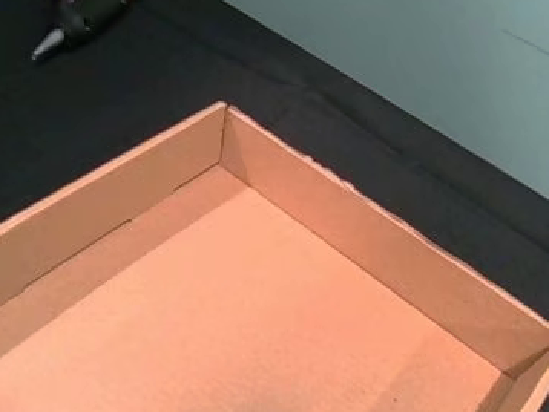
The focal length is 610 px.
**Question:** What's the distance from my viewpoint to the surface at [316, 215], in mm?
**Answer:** About 311 millimeters.

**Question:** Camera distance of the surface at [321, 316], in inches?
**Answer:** About 11 inches.

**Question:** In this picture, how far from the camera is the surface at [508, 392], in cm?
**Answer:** About 27 centimeters.

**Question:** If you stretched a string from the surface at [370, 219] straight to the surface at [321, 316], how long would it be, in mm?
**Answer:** About 51 millimeters.

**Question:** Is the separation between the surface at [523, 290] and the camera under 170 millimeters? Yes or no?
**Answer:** No.

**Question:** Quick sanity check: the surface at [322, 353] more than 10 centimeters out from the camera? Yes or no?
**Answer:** Yes.

